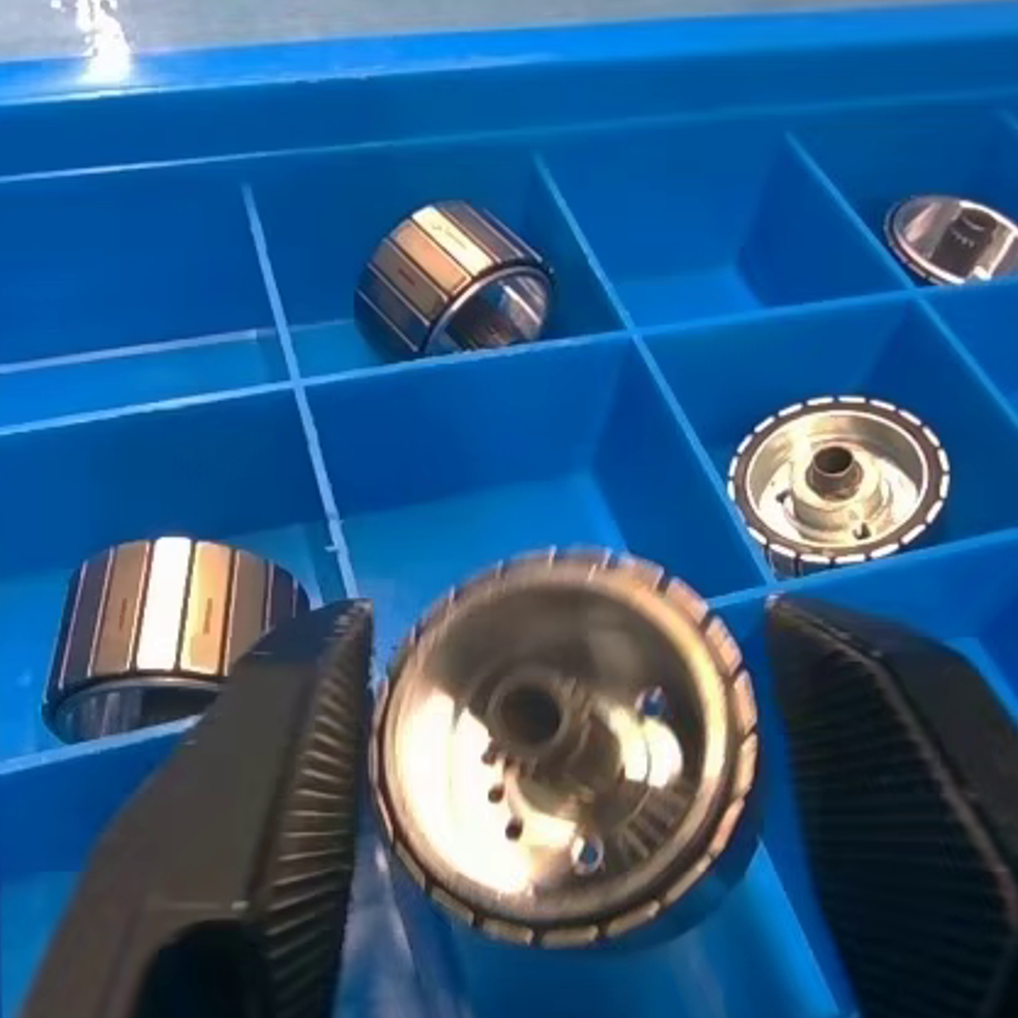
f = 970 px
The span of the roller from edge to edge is 3.7 cm.
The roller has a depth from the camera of 9.6 cm.
